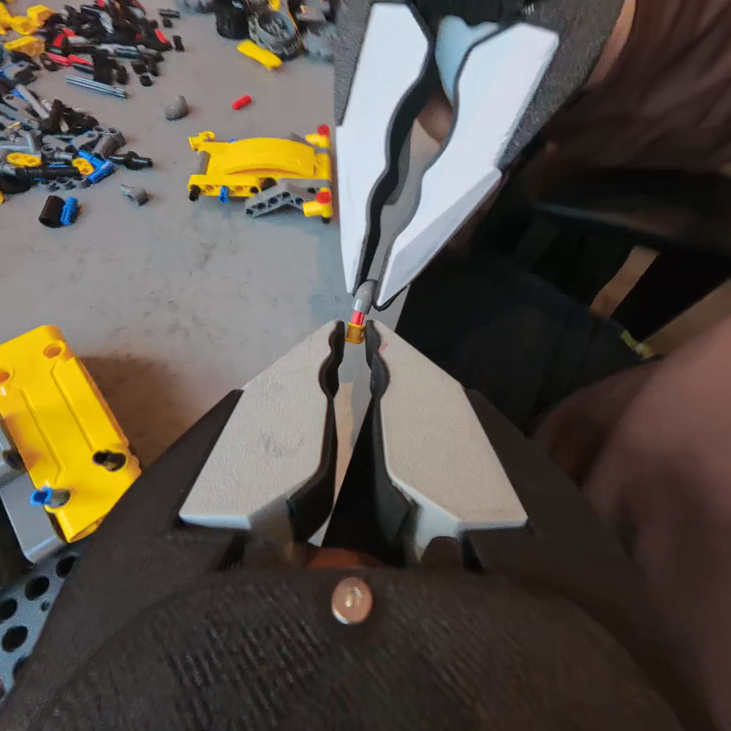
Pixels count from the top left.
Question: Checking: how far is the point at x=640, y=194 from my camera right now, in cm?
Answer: 25.3

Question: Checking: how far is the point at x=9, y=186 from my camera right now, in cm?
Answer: 18.1

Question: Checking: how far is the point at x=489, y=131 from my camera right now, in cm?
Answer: 11.7

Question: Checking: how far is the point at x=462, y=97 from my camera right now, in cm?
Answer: 11.8

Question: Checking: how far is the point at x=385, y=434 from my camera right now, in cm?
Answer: 8.2

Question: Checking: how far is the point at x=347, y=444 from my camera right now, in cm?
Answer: 15.3

